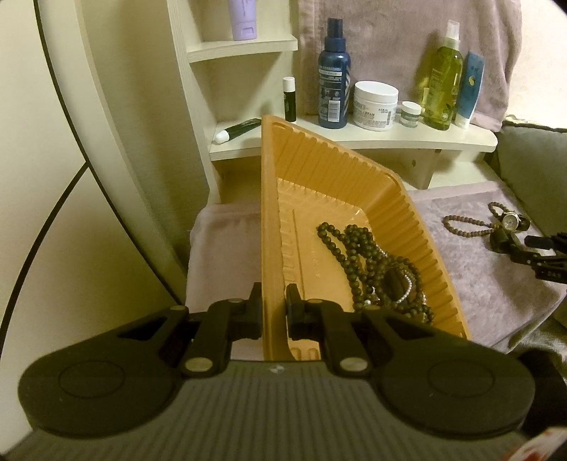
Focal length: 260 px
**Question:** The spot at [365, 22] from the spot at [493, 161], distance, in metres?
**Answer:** 0.44 metres.

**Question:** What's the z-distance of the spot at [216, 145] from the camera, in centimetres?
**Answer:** 33 centimetres.

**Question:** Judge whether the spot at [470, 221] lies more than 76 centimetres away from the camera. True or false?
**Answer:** False.

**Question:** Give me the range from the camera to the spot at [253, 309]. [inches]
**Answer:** 4 inches.

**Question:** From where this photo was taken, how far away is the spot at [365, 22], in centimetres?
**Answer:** 27 centimetres.

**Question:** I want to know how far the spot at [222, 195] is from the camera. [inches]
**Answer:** 16 inches.

